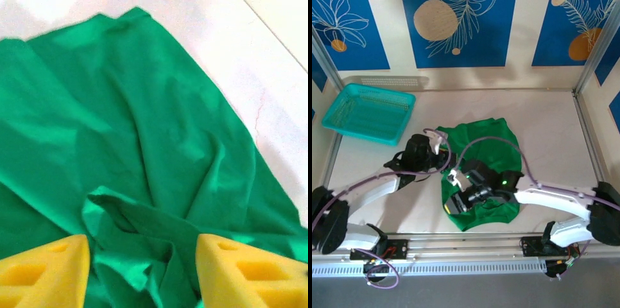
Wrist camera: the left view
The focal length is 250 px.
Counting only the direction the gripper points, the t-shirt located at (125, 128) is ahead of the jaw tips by 18.9 centimetres.
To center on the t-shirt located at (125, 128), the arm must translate left.
